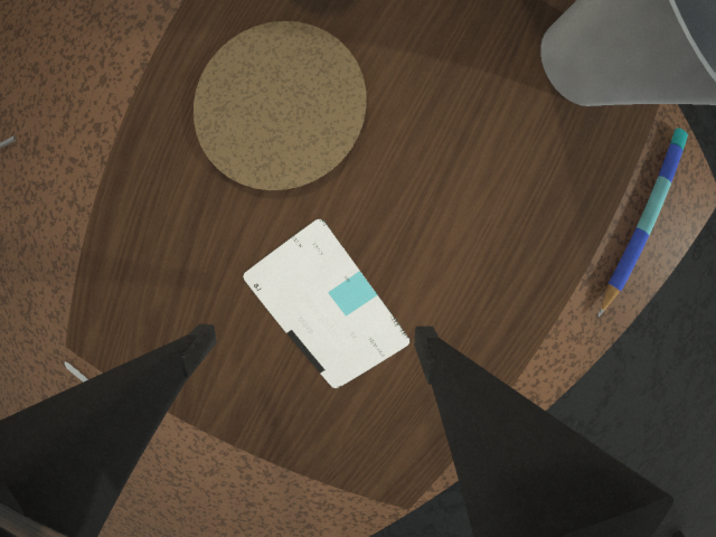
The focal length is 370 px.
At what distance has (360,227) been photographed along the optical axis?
0.190 meters

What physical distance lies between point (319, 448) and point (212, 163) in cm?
18.6

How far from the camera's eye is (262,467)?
0.230 metres

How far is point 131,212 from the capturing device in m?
0.186

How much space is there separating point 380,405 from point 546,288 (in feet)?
0.400

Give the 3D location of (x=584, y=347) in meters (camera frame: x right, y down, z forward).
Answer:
(0.149, 0.052, 0.210)

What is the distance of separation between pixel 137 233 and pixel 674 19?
0.262 metres

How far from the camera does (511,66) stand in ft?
0.553

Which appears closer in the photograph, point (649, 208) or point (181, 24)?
point (181, 24)

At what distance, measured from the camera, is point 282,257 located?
0.631ft

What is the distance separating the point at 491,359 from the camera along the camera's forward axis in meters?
0.210

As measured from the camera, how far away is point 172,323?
0.202 m

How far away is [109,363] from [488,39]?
309mm

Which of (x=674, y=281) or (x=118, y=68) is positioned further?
(x=674, y=281)

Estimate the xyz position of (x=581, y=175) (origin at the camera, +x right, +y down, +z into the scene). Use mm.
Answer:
(129, -54, 183)

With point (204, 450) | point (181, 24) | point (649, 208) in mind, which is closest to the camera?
point (181, 24)

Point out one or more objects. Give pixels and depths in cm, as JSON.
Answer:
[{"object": "pen", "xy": [647, 218], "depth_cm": 18.1}, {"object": "coaster", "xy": [280, 105], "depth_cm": 17.0}, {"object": "cup", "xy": [633, 52], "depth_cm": 9.4}, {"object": "card", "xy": [326, 304], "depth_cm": 19.9}]

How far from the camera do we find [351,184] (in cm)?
18.4
